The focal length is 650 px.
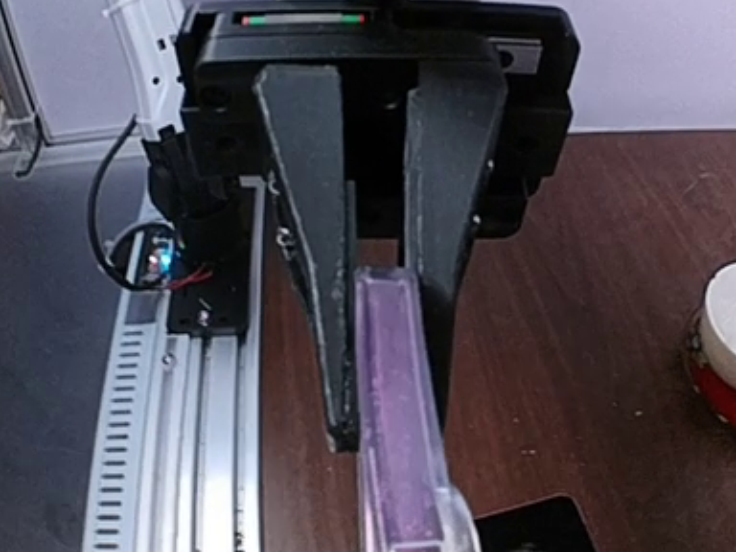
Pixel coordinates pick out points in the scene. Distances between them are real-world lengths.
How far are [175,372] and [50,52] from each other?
0.404 m

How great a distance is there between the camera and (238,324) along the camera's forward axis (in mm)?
526

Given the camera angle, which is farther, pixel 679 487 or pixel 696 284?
pixel 696 284

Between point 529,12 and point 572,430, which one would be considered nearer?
point 529,12

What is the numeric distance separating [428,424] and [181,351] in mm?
463

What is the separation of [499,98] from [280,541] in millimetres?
364

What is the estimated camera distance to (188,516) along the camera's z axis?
1.389 feet

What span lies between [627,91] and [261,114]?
0.720m

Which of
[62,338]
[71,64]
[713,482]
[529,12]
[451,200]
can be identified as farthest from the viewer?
[71,64]

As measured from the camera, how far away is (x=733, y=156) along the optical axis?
687 mm

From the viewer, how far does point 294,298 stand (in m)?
0.557

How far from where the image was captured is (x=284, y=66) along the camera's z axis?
13.6cm

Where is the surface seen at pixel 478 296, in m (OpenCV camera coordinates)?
(0.095, 0.018, 0.554)

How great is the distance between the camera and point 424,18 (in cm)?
14.9

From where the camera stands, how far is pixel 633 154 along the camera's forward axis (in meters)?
0.687

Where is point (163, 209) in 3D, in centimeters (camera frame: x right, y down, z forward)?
(-16.6, -5.2, 51.1)

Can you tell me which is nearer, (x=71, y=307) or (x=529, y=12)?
(x=529, y=12)

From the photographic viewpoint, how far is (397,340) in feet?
0.317

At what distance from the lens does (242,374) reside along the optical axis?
1.655 feet

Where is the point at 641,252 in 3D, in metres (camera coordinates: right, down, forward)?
(0.261, -0.021, 0.585)

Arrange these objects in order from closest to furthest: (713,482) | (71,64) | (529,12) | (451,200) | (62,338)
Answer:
(451,200)
(529,12)
(713,482)
(62,338)
(71,64)

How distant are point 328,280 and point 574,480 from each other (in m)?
0.377

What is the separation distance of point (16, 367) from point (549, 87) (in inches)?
20.03
